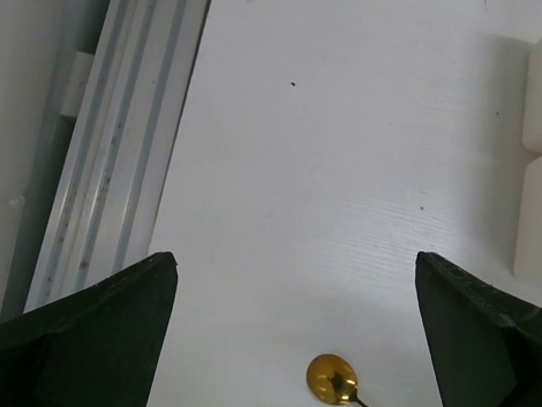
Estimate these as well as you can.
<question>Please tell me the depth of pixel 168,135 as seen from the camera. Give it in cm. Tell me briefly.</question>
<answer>Roughly 45.7 cm.</answer>
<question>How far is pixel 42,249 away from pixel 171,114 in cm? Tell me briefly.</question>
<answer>Straight line: 18.2 cm.</answer>
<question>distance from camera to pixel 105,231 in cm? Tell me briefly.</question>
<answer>Around 44.0 cm.</answer>
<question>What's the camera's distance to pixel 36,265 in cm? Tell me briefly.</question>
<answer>About 45.5 cm from the camera.</answer>
